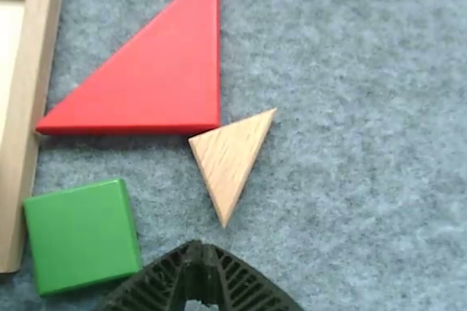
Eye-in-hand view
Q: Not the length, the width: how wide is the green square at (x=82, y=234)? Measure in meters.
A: It measures about 0.036 m.
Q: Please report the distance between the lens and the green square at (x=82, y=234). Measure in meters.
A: I'd say 0.128 m.
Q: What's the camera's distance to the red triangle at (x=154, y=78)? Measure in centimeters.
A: Maybe 13.7 cm.
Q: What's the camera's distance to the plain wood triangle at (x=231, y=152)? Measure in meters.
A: The plain wood triangle at (x=231, y=152) sits about 0.131 m away.
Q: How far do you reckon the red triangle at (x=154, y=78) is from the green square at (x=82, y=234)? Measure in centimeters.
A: That's roughly 6.2 cm.
